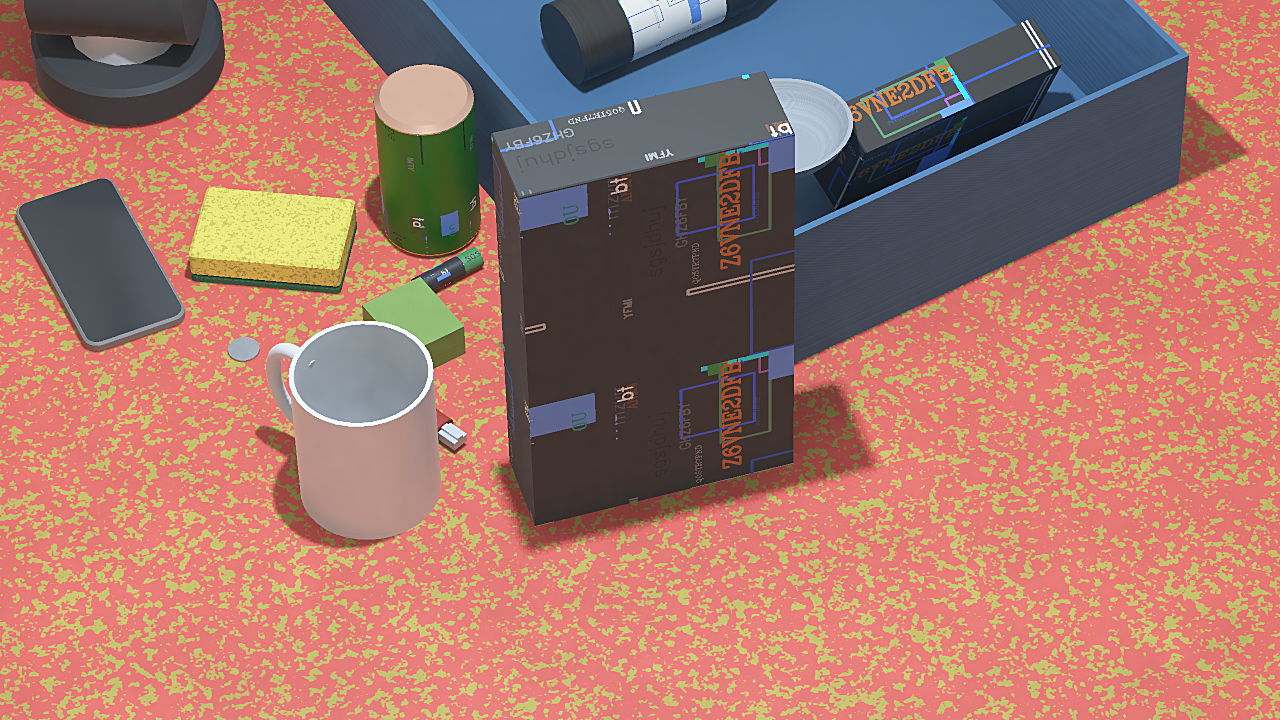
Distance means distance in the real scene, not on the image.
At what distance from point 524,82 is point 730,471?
1.292 ft

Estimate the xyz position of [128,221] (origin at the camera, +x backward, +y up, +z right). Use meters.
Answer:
(-3.422, 0.094, -0.345)

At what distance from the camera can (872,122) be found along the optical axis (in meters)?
3.35

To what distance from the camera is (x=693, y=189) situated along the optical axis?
306.1 centimetres

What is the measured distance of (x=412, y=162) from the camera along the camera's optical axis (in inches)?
131.39

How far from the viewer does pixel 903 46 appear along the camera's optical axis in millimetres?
3532

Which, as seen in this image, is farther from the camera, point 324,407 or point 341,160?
point 341,160

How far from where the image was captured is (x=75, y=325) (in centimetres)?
336.0

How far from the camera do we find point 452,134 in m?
3.33

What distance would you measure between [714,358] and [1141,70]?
1.378 feet

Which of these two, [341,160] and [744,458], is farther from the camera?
[341,160]

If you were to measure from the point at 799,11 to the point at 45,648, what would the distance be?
0.75 m

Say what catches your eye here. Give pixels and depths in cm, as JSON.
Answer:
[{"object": "sponge", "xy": [273, 240], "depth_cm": 338.2}, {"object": "mug", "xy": [362, 427], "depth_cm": 315.6}]

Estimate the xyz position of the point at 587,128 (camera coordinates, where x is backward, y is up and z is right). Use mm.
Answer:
(-3060, 140, -32)

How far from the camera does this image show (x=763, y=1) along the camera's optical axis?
3567 mm

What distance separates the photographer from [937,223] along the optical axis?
3319mm

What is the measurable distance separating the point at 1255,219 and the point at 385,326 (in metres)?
0.61

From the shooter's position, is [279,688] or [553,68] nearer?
[279,688]
